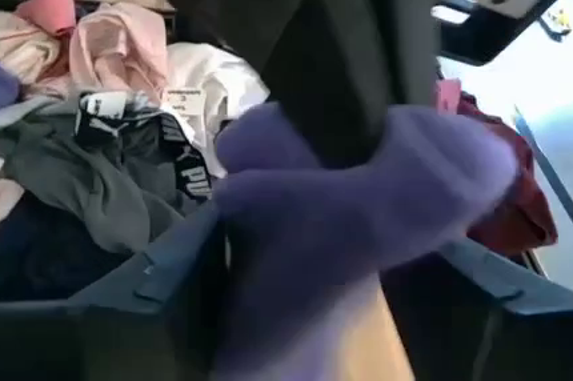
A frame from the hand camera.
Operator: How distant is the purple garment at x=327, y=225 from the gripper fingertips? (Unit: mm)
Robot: 35 millimeters away.
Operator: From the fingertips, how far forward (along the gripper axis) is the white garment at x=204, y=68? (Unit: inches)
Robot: 17 inches in the pointing direction.
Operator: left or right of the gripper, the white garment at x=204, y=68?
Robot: Looks like left.
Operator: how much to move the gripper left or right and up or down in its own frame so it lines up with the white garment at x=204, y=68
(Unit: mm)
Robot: Move the gripper 90 millimeters to the left and 49 millimeters down.
